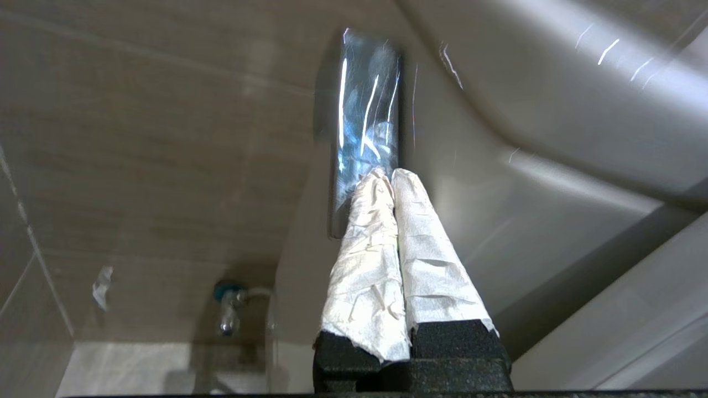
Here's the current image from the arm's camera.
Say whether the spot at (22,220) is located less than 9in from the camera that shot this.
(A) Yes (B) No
B
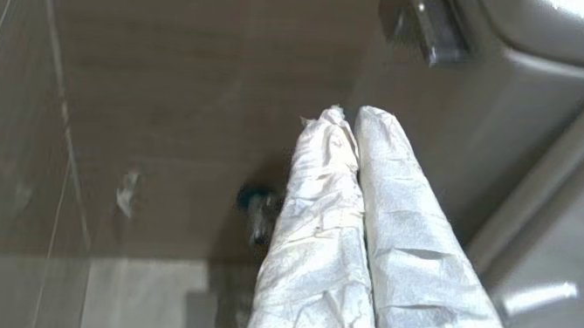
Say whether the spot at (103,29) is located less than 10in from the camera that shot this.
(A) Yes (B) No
B
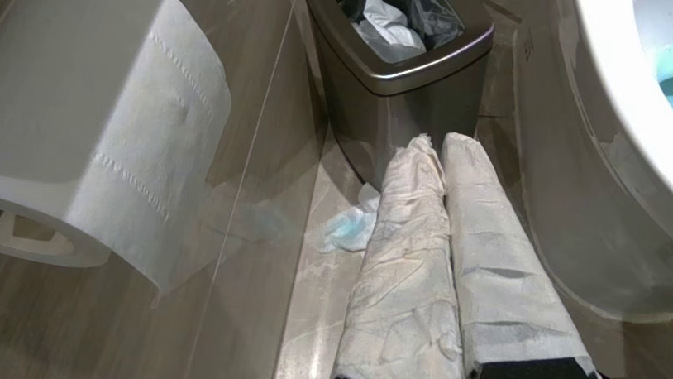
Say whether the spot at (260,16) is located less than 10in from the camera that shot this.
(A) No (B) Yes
A
